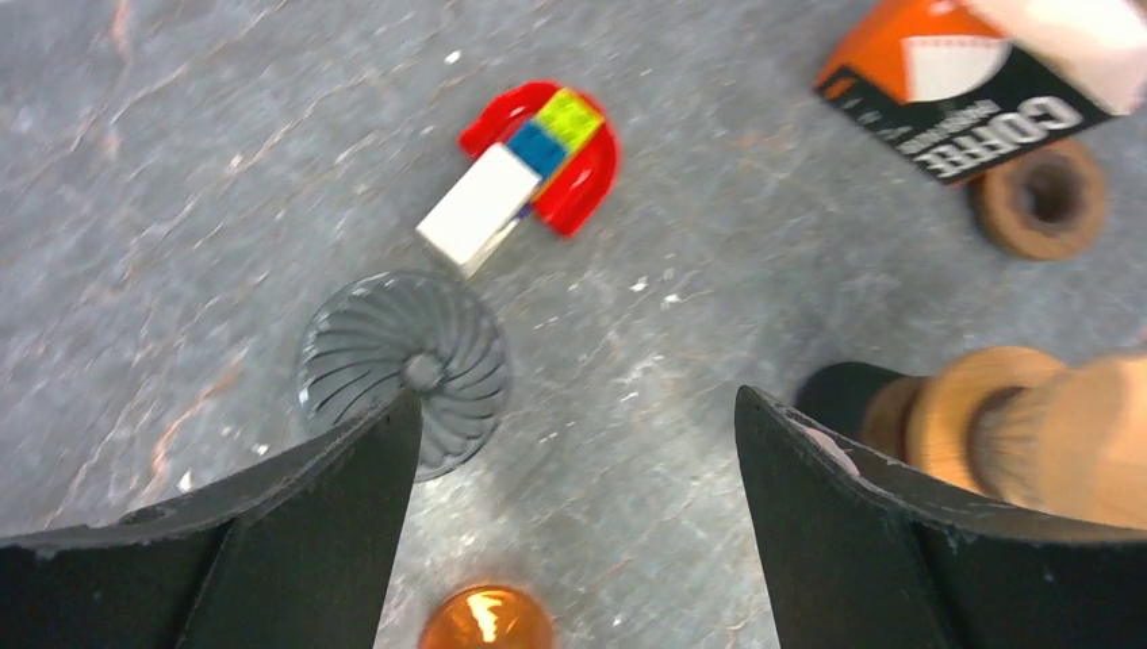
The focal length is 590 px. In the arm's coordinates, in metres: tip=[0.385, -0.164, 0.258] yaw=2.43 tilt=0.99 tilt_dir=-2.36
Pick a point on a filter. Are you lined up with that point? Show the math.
Filter: at (403, 331)
Where the gripper would land if lowered vertically: (532, 392)
Offset right in the picture ≈ -0.077 m
Offset up in the picture ≈ 0.035 m
Picture right, in the arm's axes = (cos(yaw), sin(yaw)) = (cos(2.43), sin(2.43)) = (-0.757, 0.653)
Picture up, in the arm's axes = (-sin(yaw), cos(yaw)) = (-0.653, -0.757)
Move = offset right × picture right + offset up × picture up = -0.077 × (-0.757, 0.653) + 0.035 × (-0.653, -0.757) = (0.035, -0.077) m
Target = tip + move = (0.385, -0.164) + (0.035, -0.077) = (0.420, -0.241) m
Length of the move = √(0.035² + (-0.077)²) = 0.085 m
Lined up (within 0.02 m)? 0.085 ≥ 0.02, so no
